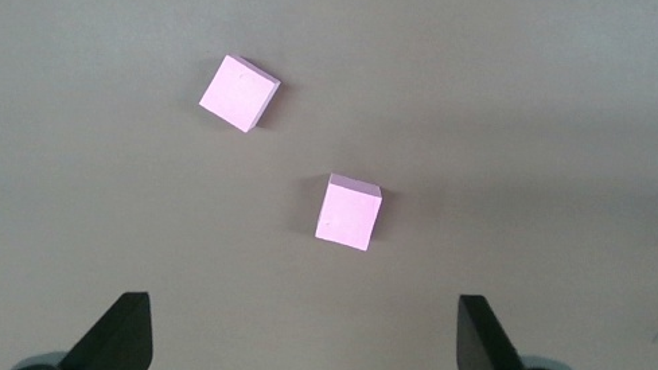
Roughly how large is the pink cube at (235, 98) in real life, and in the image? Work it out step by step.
True size ≈ 6.6 cm
Opposite edges: (224, 118), (255, 66)
Size in the image = √((255 − 224)² + (118 − 66)²) = 61 px
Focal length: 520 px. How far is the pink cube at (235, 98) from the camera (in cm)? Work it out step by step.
Distance = focal length × true size ÷ size in the image = 520 × 6.6 ÷ 61 = 56.3 cm
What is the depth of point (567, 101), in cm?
61.5
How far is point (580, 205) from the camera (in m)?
0.629
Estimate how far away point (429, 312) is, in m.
0.649
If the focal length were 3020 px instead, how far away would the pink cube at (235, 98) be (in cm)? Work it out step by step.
Distance = focal length × true size ÷ size in the image = 3020 × 6.6 ÷ 61 = 326.8 cm
